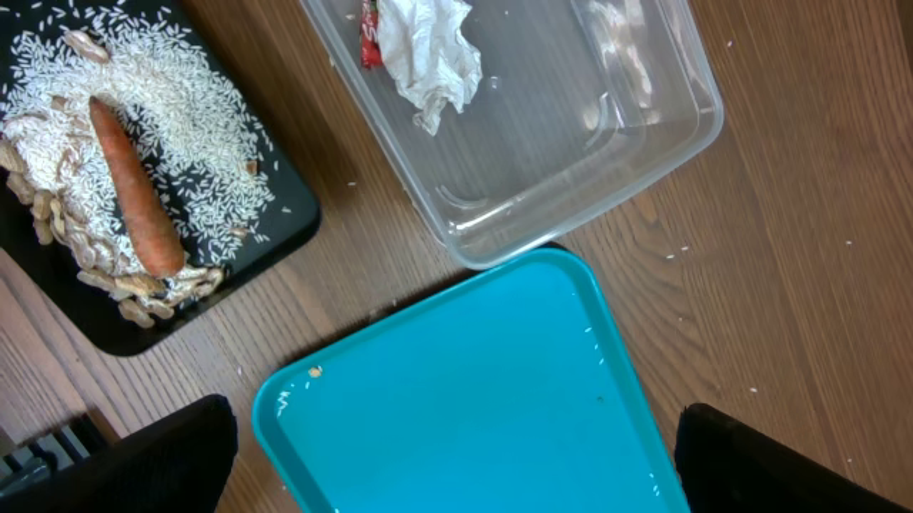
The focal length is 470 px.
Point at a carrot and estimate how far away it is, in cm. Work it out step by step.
Location: (150, 228)
Endpoints: (99, 100), (169, 275)
Size in pixels = √((169 − 99)² + (275 − 100)²) = 188 px
True size ≈ 12.7 cm
Distance from the camera = focal length × true size / size in pixels = 470 × 12.7 / 188 = 31.8 cm
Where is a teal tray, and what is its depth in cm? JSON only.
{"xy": [471, 411], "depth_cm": 40.0}
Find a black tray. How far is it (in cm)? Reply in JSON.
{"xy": [119, 337], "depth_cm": 33.7}
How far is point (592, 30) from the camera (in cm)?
35.5
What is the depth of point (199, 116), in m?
0.32
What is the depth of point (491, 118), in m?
0.36
